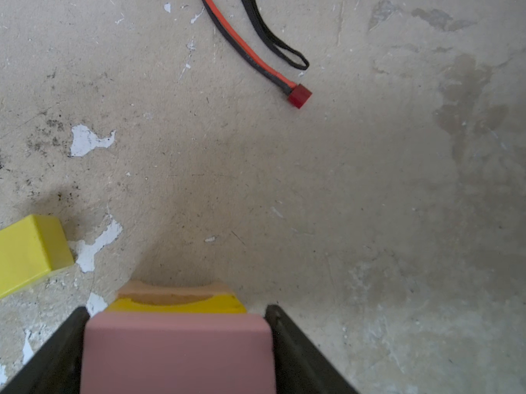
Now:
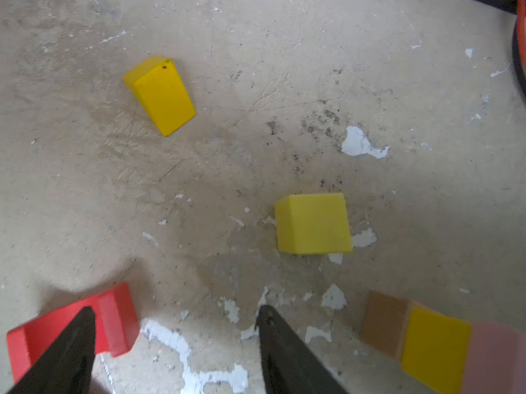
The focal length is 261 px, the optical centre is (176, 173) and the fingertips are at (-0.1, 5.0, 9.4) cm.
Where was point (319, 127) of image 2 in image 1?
[45, 140]
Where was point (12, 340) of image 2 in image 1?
out of view
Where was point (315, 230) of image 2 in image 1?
[11, 266]
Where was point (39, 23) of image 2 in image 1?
out of view
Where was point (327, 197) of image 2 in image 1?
[17, 224]
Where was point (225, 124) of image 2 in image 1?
out of view
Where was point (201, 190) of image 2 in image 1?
out of view
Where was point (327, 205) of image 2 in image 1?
[16, 235]
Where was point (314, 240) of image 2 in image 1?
[12, 277]
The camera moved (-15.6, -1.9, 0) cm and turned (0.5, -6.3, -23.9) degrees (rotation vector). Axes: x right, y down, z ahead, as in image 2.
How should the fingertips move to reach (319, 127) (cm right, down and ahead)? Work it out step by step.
Same point in image 1: (45, 140)
Lens distortion: small
Without the rotation = (45, 140) rotated by (-0.5, 6.3, 23.9) degrees = (101, 101)
Disparity in x = 101 - 319 = -218 px
Pixels from centre = 101 - 176 = -75 px
Depth = (focal length × move right - pixels from centre × move ahead) / disparity = (261 × (-15.6) - (-75) × 0) / (-218) = (-4071.6 - 0) / (-218) = -4071.6 / (-218) = 18.7 cm
Right of the camera ≈ 10.3 cm
Down from the camera ≈ -3.1 cm
From the fingertips = (right, down, depth) - fingertips = (10.3, -3.1, 18.7) - (-0.1, 5.0, 9.4) = (10.4, -8.1, 9.3) cm
If I closed now, would that point be between the fingertips? no
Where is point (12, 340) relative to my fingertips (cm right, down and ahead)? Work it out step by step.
Same point in image 1: out of view, so can't triangulate
Depth ≈ 13.6 cm
Right of the camera ≈ -8.6 cm
Down from the camera ≈ 8.2 cm
From the fingertips = (right, down, depth) - fingertips = (-8.6, 8.2, 13.6) - (-0.1, 5.0, 9.4) = (-8.5, 3.2, 4.2) cm
If I closed now, would that point be between the fingertips? no
